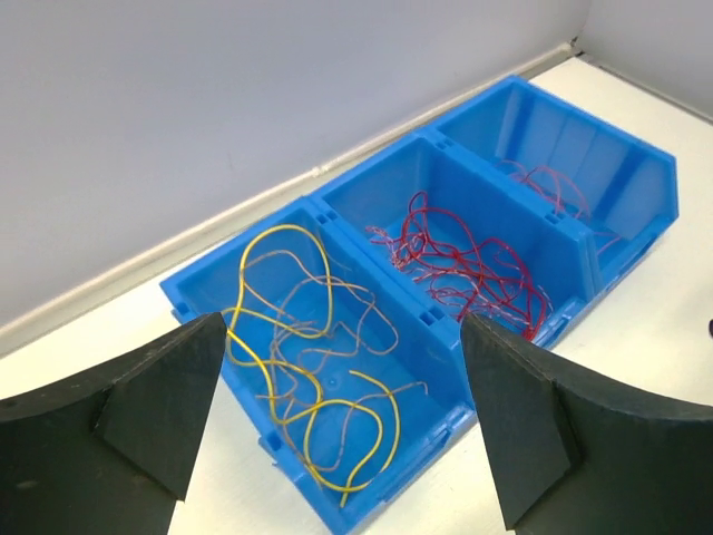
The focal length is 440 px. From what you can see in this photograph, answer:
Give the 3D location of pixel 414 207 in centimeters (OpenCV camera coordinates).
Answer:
(6.6, -7.9, 52.4)

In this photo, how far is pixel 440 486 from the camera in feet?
1.20

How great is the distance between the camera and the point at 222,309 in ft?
1.33

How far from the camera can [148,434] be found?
0.321 feet

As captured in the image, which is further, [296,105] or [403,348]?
[296,105]

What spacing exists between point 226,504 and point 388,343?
7.71 inches

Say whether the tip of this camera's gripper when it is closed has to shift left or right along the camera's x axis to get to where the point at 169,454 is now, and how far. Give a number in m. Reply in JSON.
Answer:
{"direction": "left", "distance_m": 0.042}

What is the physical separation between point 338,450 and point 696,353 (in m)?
0.36

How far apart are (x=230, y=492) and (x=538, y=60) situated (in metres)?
0.79

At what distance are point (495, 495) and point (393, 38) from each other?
51.5 cm

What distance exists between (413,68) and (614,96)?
328 millimetres

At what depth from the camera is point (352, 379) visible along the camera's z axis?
1.365 ft

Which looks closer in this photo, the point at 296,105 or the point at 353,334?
the point at 353,334

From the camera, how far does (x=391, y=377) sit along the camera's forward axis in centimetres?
41.5

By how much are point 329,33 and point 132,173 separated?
262 mm

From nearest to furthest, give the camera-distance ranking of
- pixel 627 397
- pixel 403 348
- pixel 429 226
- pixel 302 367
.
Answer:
1. pixel 627 397
2. pixel 403 348
3. pixel 302 367
4. pixel 429 226

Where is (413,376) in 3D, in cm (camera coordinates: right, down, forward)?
(5.1, 9.6, 41.1)

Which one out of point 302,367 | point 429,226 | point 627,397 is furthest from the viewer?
point 429,226

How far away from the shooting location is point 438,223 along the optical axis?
51.6cm

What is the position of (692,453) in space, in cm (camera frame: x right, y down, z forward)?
(3.8, 2.0, 4.9)

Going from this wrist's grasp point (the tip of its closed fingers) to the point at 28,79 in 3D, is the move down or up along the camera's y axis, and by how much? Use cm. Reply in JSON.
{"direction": "up", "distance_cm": 17.2}

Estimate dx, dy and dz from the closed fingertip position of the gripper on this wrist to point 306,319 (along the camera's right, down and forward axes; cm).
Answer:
(-4.9, 3.1, 30.3)

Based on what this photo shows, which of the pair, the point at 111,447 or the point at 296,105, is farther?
the point at 296,105

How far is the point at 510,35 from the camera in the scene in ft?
2.20

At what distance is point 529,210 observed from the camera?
39.3cm

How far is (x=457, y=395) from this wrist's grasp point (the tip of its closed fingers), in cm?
23.4

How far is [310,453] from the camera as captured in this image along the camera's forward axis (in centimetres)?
37.7
